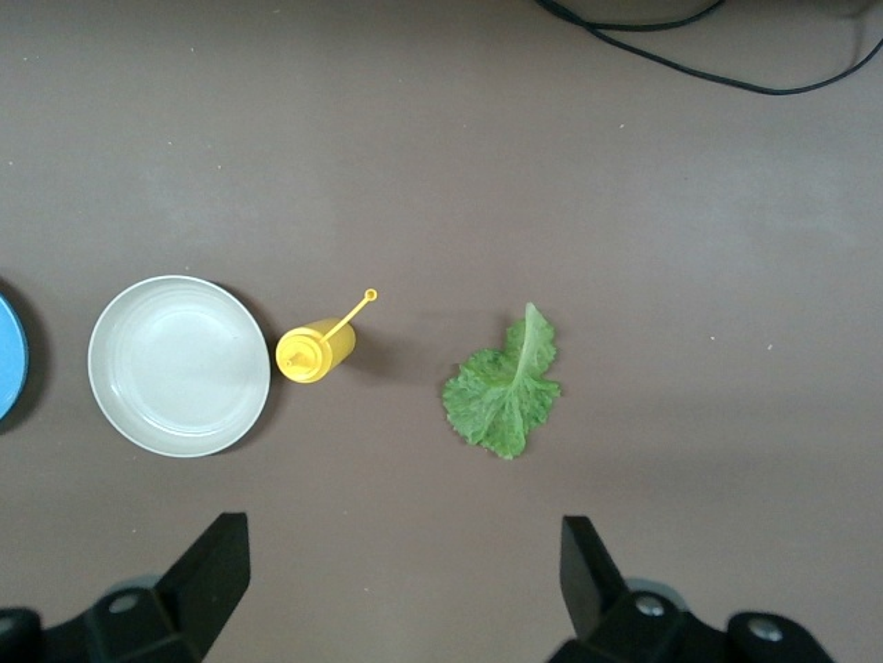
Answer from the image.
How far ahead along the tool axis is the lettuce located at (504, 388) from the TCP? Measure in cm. about 40.5cm
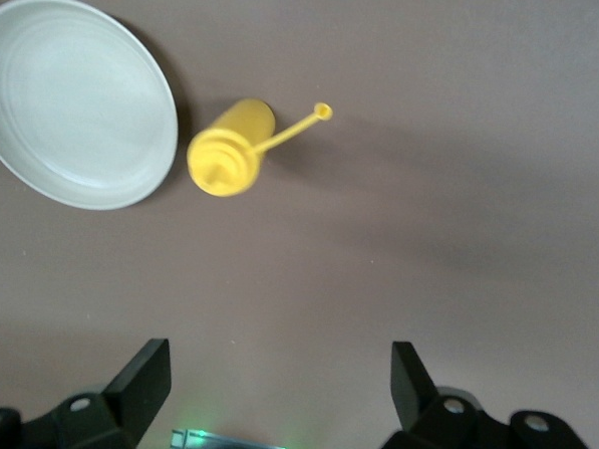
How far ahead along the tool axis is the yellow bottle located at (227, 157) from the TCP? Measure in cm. about 9.8cm
